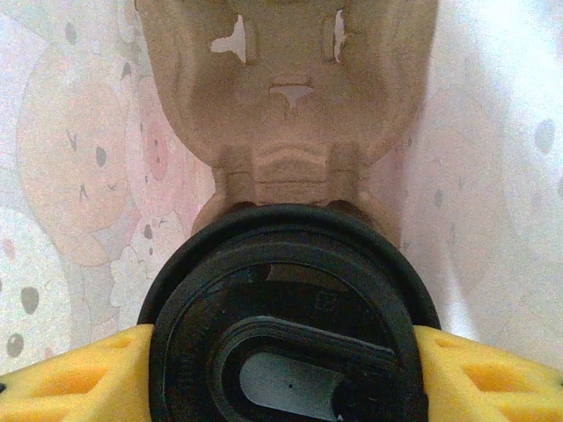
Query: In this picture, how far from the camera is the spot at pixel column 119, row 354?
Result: 7.5 cm
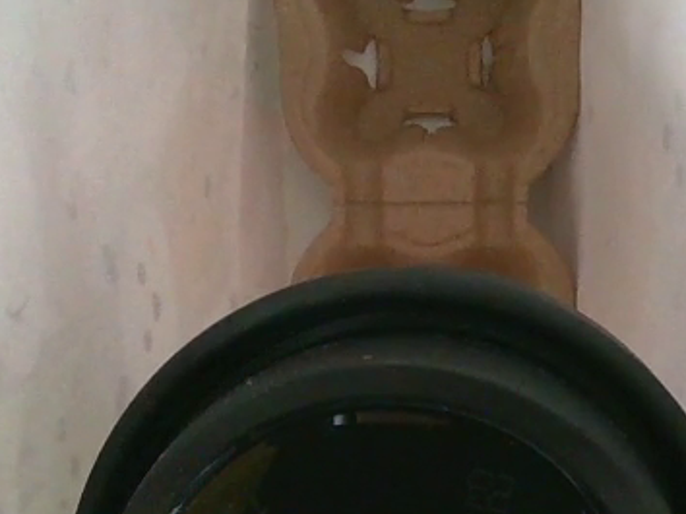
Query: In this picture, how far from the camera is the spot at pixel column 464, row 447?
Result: 7.9 cm
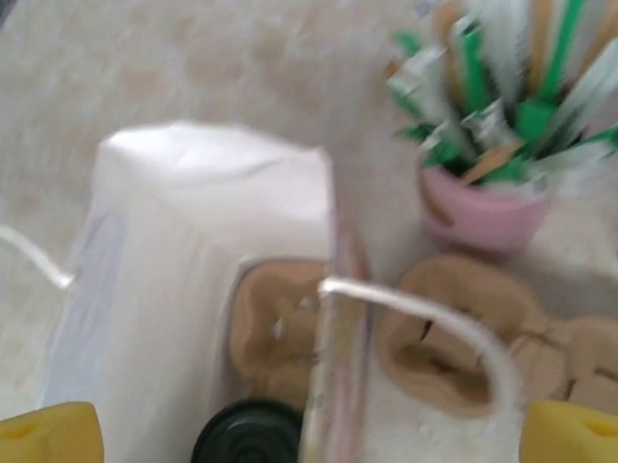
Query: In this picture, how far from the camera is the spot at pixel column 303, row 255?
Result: 47.3 cm
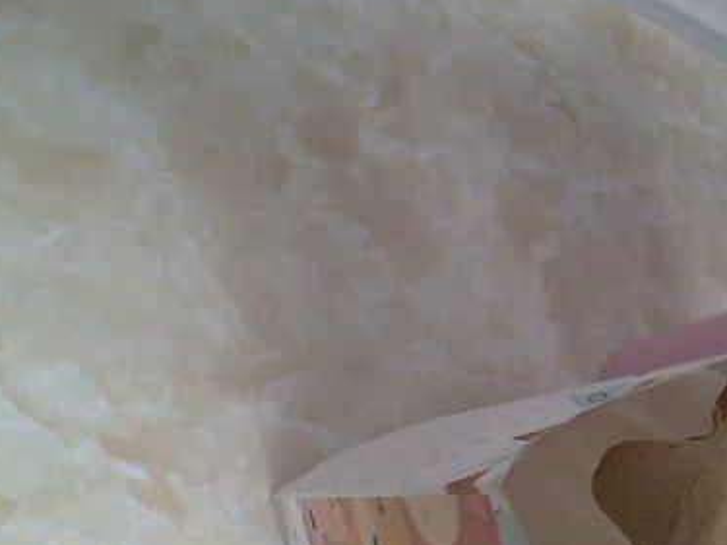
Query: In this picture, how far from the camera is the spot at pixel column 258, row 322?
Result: 40.1 cm
